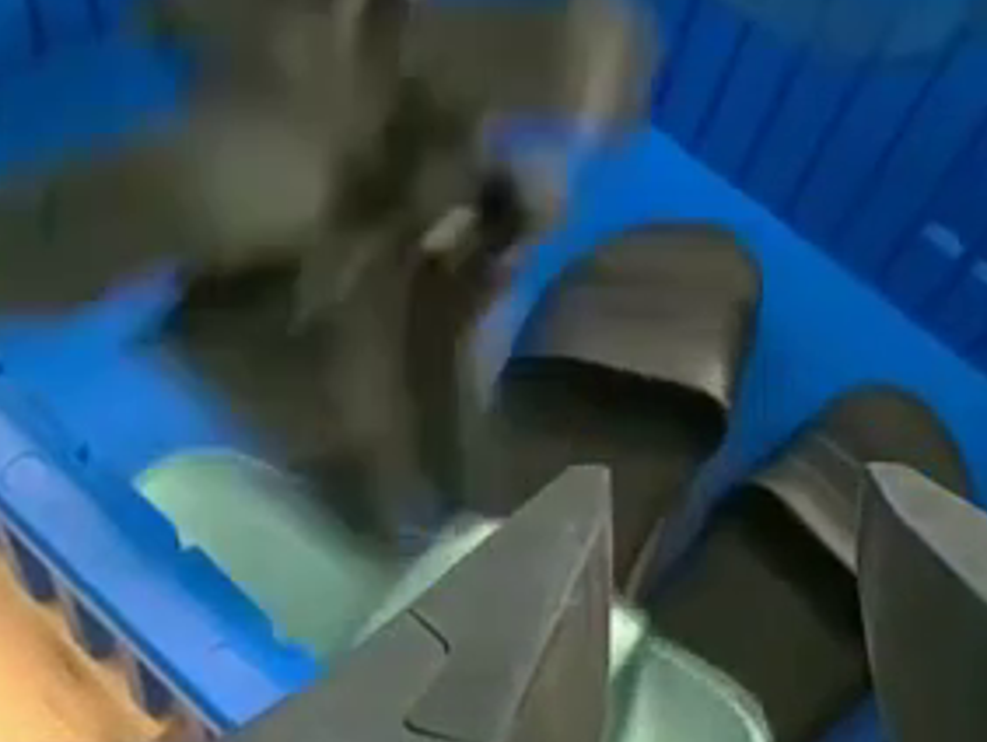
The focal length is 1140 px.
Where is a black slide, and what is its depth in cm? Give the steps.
Pixel: (617, 379)
Opposite edges: (526, 327), (723, 439)
Apparent span = √((723 − 526)² + (439 − 327)²) = 227 px
True span ≈ 10.1 cm
Depth = focal length × true span / apparent span = 1140 × 10.1 / 227 = 50.7 cm
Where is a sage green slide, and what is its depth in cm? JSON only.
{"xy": [687, 736], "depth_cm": 37.0}
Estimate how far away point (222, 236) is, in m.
0.254
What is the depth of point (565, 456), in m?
0.482
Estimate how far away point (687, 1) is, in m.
0.611
